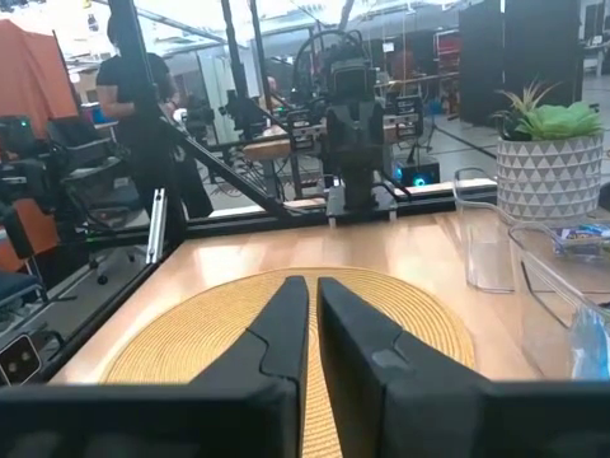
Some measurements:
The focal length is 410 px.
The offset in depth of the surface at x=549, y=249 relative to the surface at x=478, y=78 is -4.779 m.
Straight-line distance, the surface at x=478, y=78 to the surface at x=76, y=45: 4.597 m.
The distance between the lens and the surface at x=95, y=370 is 0.419 m.
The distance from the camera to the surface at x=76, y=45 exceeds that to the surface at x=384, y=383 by 3.113 m.
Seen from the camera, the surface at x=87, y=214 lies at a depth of 0.833 m.
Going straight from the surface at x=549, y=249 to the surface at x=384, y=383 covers 0.575 m.
